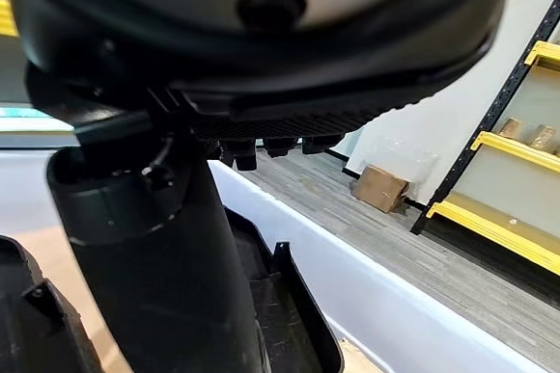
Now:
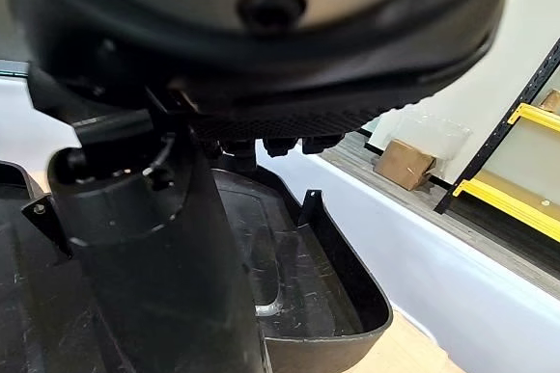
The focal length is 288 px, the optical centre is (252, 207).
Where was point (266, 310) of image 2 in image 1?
hidden
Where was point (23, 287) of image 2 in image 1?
[20, 356]
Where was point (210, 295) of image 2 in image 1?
on the gripper
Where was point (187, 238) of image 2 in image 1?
on the gripper
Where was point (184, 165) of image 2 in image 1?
on the gripper
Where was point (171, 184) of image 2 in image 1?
on the gripper
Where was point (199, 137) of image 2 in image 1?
on the gripper
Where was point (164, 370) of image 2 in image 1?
on the gripper
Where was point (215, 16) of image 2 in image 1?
on the gripper
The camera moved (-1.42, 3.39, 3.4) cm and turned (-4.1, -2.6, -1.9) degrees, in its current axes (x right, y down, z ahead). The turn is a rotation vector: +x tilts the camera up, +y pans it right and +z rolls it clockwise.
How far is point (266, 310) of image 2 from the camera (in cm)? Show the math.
In image 1: hidden, so can't triangulate
Estimated depth ≈ 20.3 cm
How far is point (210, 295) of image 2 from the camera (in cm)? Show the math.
In image 1: it moves with the camera, so can't triangulate
Estimated depth ≈ 6.5 cm
